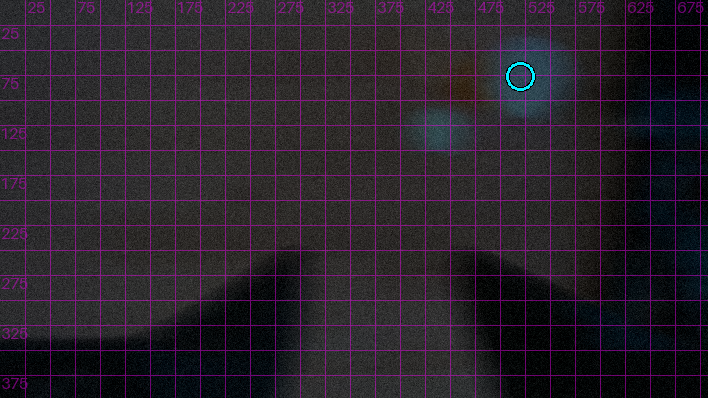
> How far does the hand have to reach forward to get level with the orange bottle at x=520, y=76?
11.8 cm
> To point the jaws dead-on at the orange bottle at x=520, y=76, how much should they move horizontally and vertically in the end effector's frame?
right 8.4 cm, then up 4.9 cm
